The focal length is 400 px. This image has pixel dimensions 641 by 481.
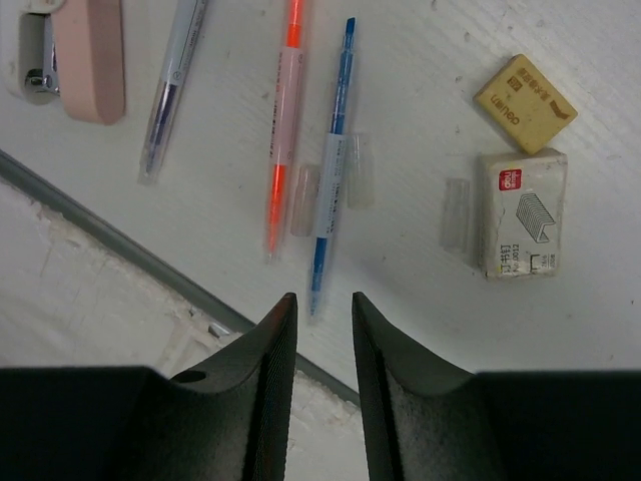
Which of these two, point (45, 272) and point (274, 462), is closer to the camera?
point (274, 462)

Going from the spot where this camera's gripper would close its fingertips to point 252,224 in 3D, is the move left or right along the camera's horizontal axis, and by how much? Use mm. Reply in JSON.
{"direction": "left", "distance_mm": 36}

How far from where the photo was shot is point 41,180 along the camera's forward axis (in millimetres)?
207

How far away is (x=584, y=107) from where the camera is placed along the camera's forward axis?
15.6 centimetres

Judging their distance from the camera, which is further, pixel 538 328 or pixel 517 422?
pixel 538 328

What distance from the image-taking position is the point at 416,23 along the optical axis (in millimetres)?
154

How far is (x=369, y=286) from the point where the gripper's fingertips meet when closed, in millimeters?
56

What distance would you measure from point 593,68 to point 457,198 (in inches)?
2.76

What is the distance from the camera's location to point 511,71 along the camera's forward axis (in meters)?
0.145

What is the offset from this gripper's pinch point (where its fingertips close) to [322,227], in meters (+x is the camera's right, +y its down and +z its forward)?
(-0.002, -0.027, 0.039)

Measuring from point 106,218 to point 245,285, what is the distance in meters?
0.083

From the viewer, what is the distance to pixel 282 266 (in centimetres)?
20.4

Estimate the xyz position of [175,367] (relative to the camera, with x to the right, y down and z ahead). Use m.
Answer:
(-0.092, 0.073, 0.236)

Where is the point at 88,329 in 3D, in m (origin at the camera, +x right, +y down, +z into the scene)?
(-0.145, 0.050, 0.236)

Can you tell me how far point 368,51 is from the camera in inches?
6.31

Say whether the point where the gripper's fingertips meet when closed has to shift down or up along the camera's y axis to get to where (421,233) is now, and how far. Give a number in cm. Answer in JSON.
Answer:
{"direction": "up", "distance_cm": 2.4}

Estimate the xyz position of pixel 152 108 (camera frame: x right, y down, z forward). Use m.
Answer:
(-0.081, -0.064, 0.181)

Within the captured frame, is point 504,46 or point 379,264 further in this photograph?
point 379,264

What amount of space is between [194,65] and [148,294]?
123 mm

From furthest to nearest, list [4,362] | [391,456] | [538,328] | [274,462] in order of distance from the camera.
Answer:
[4,362]
[538,328]
[274,462]
[391,456]

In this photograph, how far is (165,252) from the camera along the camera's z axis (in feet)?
0.695

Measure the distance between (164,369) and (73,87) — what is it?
0.160 meters

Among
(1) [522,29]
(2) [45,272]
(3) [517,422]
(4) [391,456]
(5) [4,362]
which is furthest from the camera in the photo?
(5) [4,362]

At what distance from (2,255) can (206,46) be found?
0.556 feet

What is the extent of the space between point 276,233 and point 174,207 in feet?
0.180

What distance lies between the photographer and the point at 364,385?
4.06 inches

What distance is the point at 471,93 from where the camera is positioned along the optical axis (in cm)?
16.0
